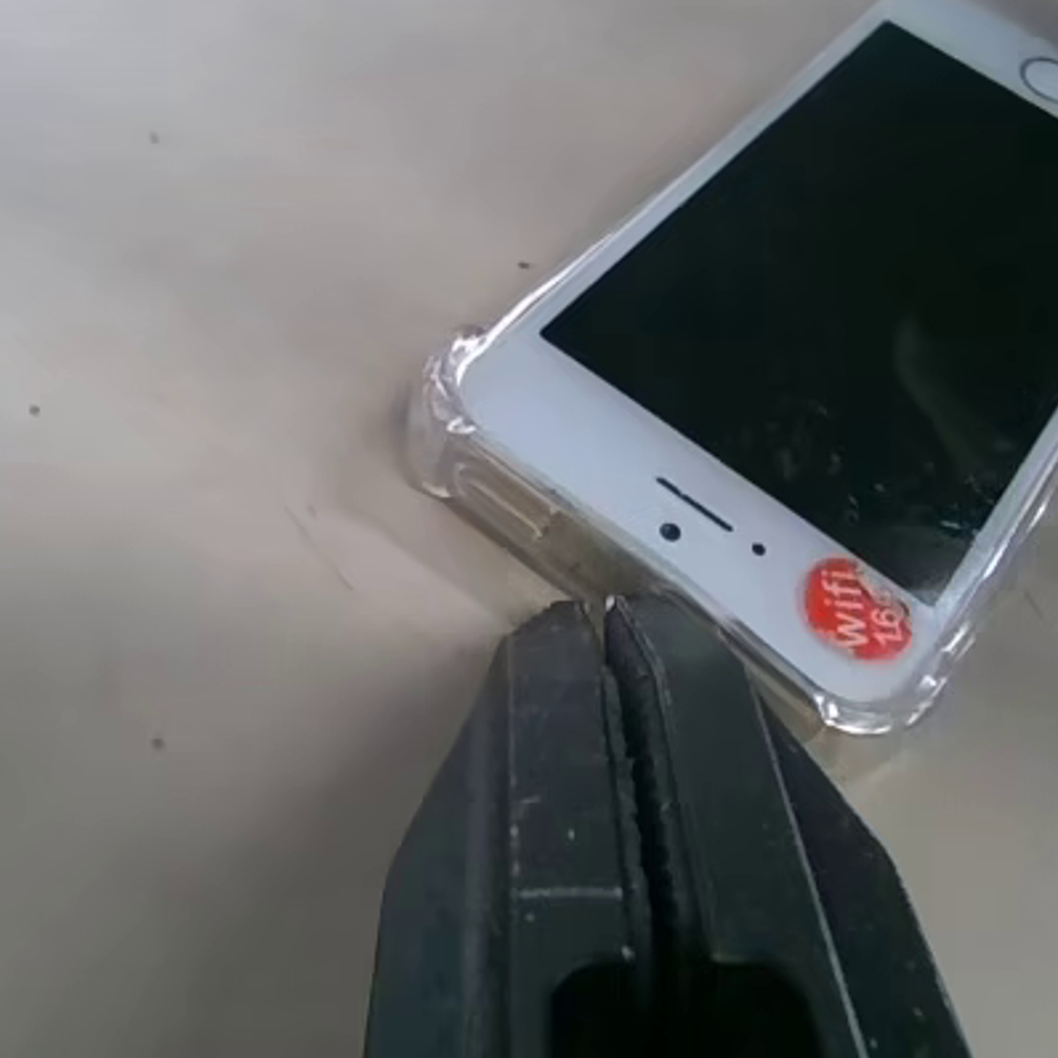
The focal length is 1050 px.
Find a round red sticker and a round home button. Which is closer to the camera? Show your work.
Round red sticker: pixel (859, 618), depth ≈ 10.3 cm
Round home button: pixel (1048, 78), depth ≈ 14.9 cm
Depths: 10.3 < 14.9
Closer: round red sticker
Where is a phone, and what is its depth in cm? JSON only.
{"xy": [817, 384], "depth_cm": 11.6}
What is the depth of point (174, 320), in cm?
11.4
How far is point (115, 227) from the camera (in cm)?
11.8
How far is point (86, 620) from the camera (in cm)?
9.7
